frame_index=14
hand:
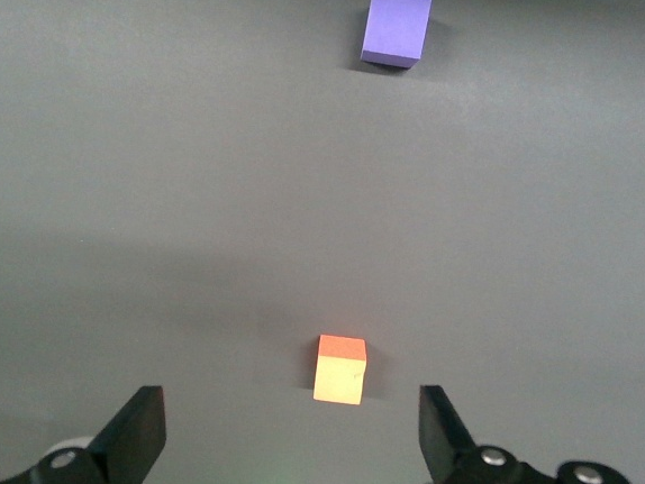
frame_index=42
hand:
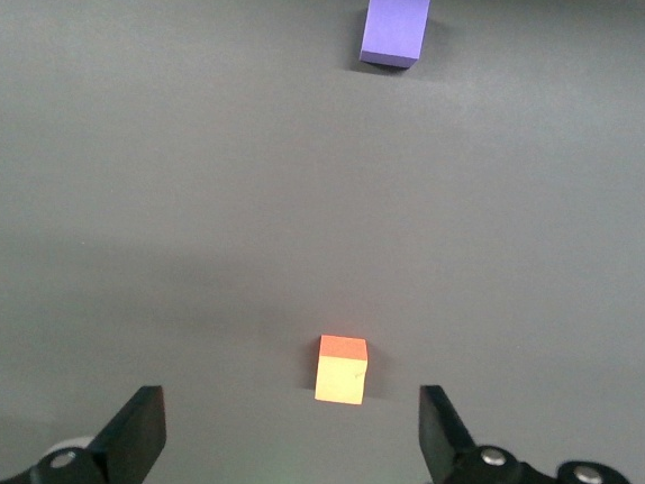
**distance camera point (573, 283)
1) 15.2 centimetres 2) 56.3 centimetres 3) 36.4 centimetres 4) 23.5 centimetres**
2) 56.3 centimetres

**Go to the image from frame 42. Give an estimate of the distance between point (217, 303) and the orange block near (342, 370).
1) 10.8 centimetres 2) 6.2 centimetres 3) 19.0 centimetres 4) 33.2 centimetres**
3) 19.0 centimetres

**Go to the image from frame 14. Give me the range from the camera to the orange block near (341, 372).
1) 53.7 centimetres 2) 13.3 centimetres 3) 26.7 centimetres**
1) 53.7 centimetres

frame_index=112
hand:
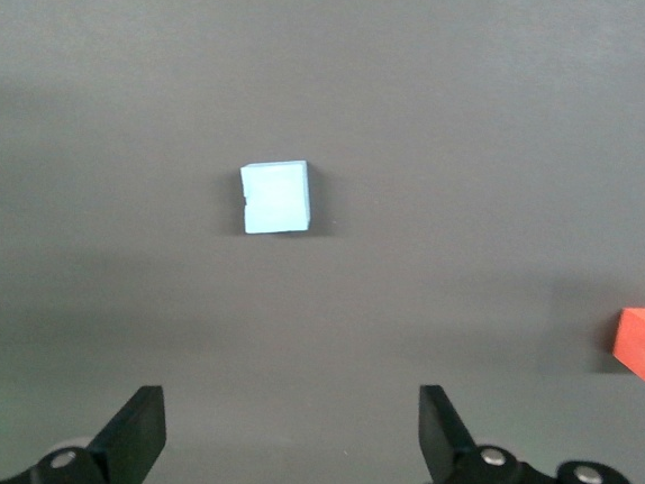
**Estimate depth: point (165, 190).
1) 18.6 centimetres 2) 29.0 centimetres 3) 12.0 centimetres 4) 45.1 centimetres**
4) 45.1 centimetres

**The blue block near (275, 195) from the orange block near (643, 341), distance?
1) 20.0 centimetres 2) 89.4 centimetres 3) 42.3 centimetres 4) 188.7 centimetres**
3) 42.3 centimetres

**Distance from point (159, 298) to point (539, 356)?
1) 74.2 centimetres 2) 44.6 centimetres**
2) 44.6 centimetres

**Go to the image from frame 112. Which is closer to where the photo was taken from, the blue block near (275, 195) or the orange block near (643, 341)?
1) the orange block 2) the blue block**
2) the blue block

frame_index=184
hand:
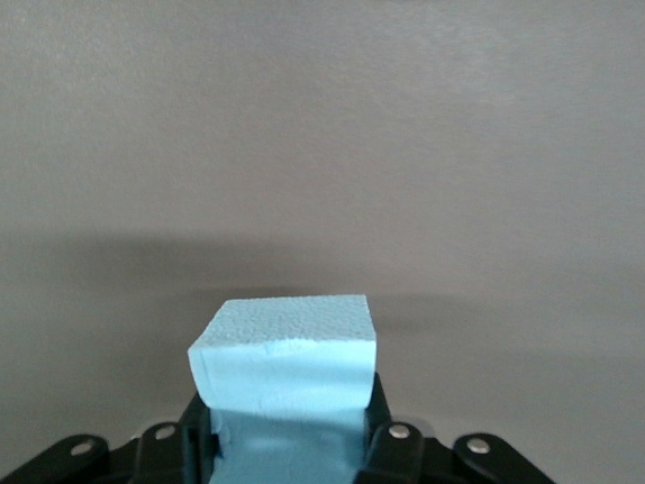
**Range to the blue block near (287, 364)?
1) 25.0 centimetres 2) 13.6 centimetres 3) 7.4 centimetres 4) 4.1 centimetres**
2) 13.6 centimetres

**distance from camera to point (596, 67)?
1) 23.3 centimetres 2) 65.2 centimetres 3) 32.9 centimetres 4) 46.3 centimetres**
1) 23.3 centimetres

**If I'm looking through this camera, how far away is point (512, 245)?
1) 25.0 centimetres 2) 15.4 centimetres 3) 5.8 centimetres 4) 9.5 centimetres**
1) 25.0 centimetres

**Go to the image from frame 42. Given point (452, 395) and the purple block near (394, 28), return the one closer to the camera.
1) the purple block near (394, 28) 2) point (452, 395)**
1) the purple block near (394, 28)

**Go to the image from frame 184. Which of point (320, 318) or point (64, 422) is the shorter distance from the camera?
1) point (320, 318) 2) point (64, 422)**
1) point (320, 318)

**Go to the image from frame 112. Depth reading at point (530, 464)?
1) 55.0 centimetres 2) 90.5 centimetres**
1) 55.0 centimetres

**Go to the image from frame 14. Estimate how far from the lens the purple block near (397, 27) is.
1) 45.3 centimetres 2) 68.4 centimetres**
1) 45.3 centimetres

